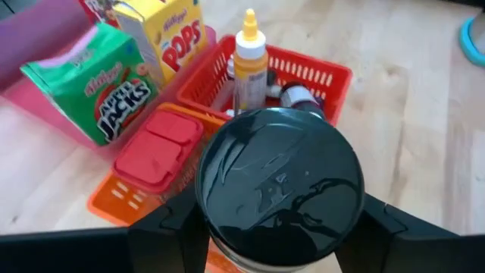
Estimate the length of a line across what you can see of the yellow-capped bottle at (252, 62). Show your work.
True size: about 3.3 cm
Edge pixels: (233, 62), (267, 62)
Size in the image = 267 - 233 = 34 px
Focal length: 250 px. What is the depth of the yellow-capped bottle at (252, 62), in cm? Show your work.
Distance = focal length * true size / size in the image = 250 * 3.3 / 34 = 24.3 cm
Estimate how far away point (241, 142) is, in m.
0.080
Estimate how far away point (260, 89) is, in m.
0.257
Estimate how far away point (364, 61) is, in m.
0.345
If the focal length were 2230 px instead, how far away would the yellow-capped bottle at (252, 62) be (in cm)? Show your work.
Distance = focal length * true size / size in the image = 2230 * 3.3 / 34 = 216.4 cm
